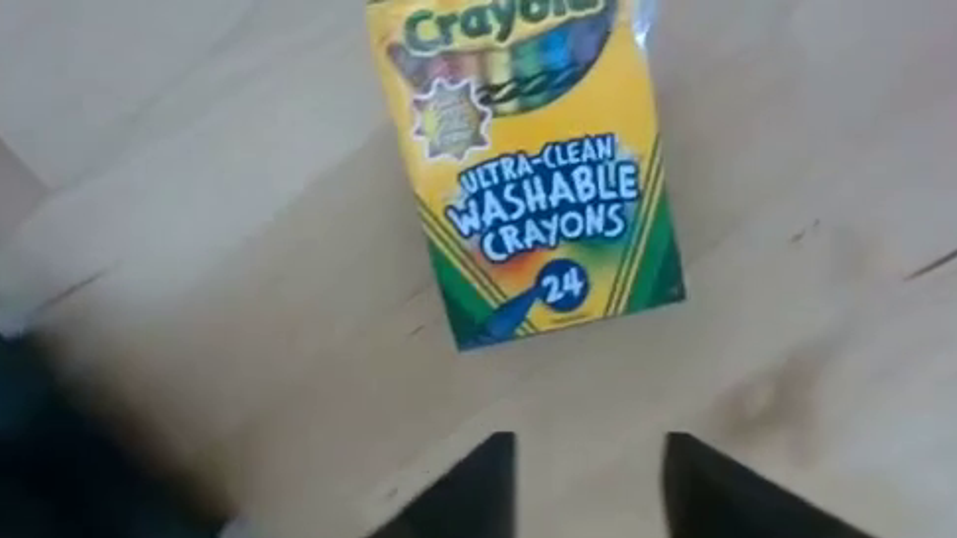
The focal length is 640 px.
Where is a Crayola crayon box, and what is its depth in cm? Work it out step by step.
Position in the image: (516, 75)
Opposite edges: (410, 176), (656, 135)
Apparent size = sqrt((656 - 410)^2 + (176 - 135)^2) = 249 px
Real size: about 6.9 cm
Depth = focal length * real size / apparent size = 640 * 6.9 / 249 = 17.7 cm
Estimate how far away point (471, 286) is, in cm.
18.8
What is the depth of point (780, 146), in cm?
20.4
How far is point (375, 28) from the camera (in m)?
0.165
